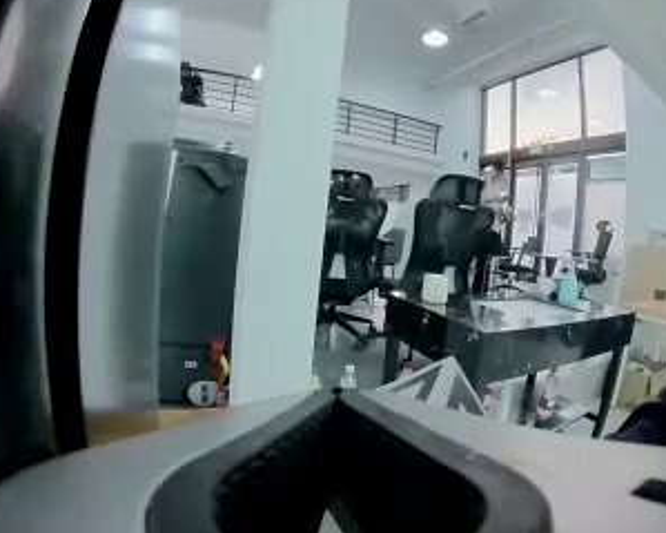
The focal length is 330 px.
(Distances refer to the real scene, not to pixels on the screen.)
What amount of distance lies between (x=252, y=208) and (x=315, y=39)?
53.5cm

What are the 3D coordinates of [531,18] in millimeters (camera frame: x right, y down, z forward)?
(3551, -4273, 4464)

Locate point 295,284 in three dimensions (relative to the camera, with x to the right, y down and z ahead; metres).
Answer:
(-0.108, 0.052, 0.958)

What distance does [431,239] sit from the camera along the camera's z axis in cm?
180.3

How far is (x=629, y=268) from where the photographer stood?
3.780 meters

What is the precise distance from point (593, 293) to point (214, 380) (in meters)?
5.305

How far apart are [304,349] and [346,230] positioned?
122.6cm

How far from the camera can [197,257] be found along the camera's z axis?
1267 mm

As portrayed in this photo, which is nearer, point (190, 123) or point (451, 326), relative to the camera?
point (451, 326)

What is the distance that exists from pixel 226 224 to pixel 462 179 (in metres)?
1.261

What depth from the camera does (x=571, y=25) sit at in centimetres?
405.4

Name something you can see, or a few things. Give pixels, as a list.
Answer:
- desk (502, 311)

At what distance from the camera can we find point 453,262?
1.843 m

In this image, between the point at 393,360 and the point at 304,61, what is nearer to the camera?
the point at 304,61

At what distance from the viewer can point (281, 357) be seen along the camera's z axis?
38.83 inches

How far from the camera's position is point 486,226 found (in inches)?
73.18

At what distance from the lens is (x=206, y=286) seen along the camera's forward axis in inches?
50.77

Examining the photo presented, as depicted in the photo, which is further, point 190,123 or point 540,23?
point 190,123
